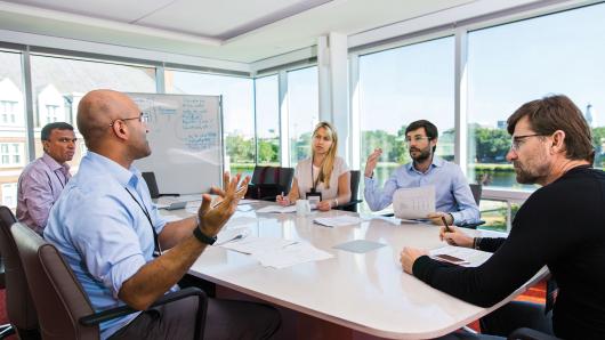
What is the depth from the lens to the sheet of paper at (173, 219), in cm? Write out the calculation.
Opposite edges: (163, 219), (183, 218)
Real size across the view ≈ 12.6 cm
Size in pixels = √((183 − 163)² + (219 − 218)²) = 20 px
Focal length ≈ 410 px
Depth = focal length × real size ÷ size in pixels = 410 × 12.6 ÷ 20 = 258.3 cm
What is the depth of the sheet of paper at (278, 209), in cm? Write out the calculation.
Opposite edges: (257, 210), (295, 210)
Real size across the view ≈ 27.3 cm
Size in pixels = 295 − 257 = 38 px
Depth = focal length × real size ÷ size in pixels = 410 × 27.3 ÷ 38 = 294.6 cm
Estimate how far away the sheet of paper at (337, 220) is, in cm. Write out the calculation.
Opposite edges: (314, 223), (360, 218)
Real size across the view ≈ 26.5 cm
Size in pixels = √((360 − 314)² + (223 − 218)²) = 46 px
Depth = focal length × real size ÷ size in pixels = 410 × 26.5 ÷ 46 = 236.2 cm
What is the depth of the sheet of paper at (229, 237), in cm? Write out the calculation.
Opposite edges: (215, 242), (249, 232)
Real size across the view ≈ 17.6 cm
Size in pixels = √((249 − 215)² + (242 − 232)²) = 35 px
Depth = focal length × real size ÷ size in pixels = 410 × 17.6 ÷ 35 = 206.2 cm
